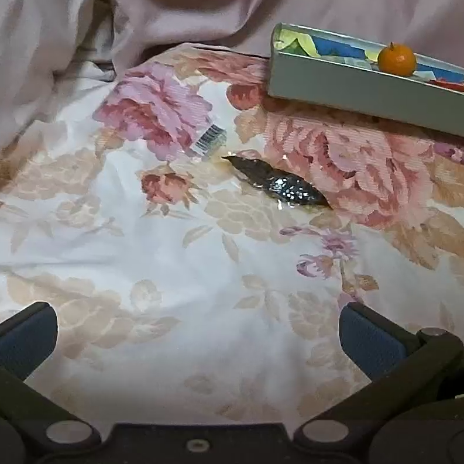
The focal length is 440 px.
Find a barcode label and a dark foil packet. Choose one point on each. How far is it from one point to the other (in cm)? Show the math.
Barcode label: at (210, 139), depth: about 35.7 cm
Dark foil packet: at (278, 184), depth: about 33.2 cm
Offset in the image plane: about 6.4 cm
Depth offset = 35.7 - 33.2 = 2.5 cm
Straight-line distance = sqrt(offset in the image plane^2 + depth offset^2) = sqrt(6.4^2 + 2.5^2) = 6.9 cm
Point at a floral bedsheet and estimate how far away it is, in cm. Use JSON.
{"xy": [134, 265], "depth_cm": 25.0}
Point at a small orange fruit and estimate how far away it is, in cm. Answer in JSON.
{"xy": [397, 59], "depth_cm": 33.0}
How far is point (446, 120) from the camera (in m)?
0.304
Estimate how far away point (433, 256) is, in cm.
28.5
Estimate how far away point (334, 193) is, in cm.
33.6
